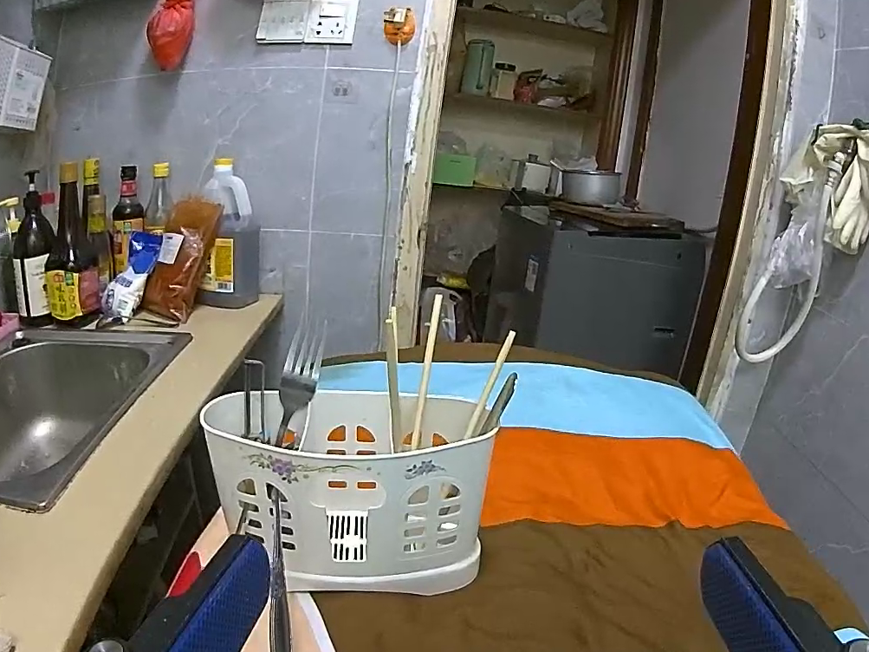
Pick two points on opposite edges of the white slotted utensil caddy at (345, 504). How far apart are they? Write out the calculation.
True span: about 13.7 cm
Edge pixels: (343, 590), (349, 391)
Apparent span = sqrt((349 - 343)^2 + (590 - 391)^2) = 199 px
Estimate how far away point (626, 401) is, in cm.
67.6
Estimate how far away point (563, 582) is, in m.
0.381
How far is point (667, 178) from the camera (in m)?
1.719
